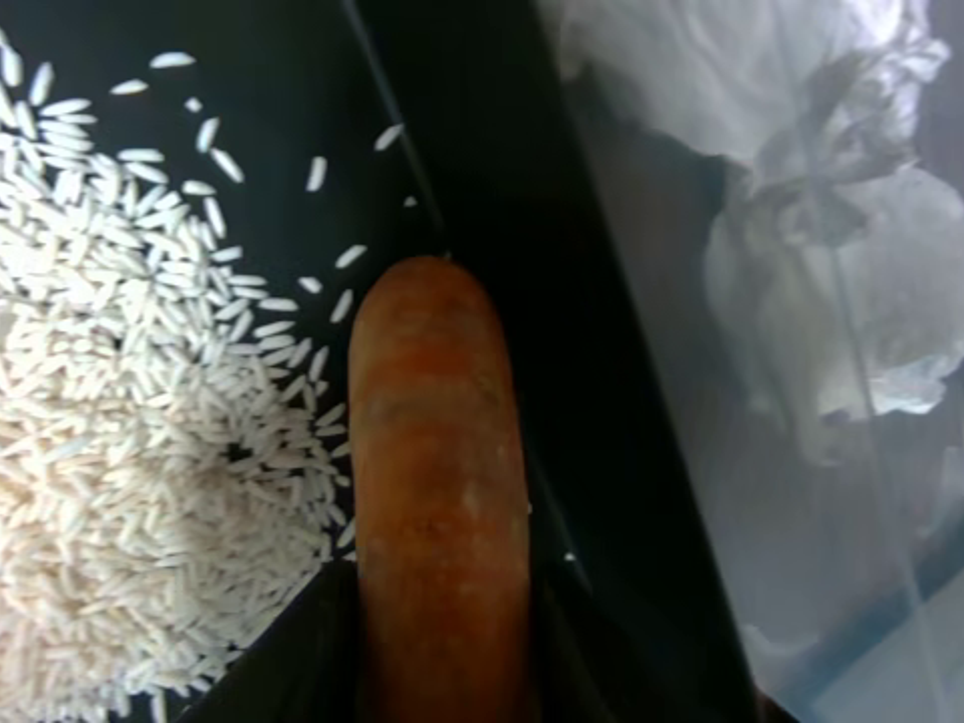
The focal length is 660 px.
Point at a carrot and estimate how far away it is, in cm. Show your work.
Location: (442, 519)
Opposite edges: (356, 494), (524, 487)
Apparent size = sqrt((524 - 356)^2 + (494 - 487)^2) = 168 px
Actual size: about 2.3 cm
Depth = focal length * actual size / apparent size = 660 * 2.3 / 168 = 9.0 cm
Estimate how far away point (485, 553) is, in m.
0.082
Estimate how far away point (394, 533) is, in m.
0.084
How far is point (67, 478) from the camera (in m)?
0.111
